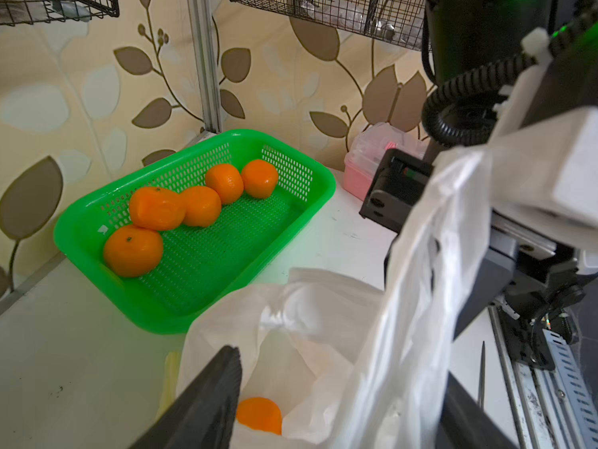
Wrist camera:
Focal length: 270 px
If the orange at column 133, row 250 were knocked straight sideways toward the farther of the photo's left and right edges, which edge would it head for, right or left? Right
Judging by the camera image, is 'the gripper is not to the right of the orange at column 133, row 250' true or false? False
